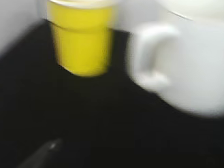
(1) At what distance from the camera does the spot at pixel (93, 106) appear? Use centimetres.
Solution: 29.1
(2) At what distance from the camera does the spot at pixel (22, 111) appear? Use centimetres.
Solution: 28.4
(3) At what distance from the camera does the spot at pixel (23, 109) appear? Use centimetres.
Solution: 28.7
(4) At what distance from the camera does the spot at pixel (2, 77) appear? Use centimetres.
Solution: 32.5
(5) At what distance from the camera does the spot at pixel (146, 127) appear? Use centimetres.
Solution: 27.0
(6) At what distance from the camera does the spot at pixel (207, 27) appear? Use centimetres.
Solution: 24.1
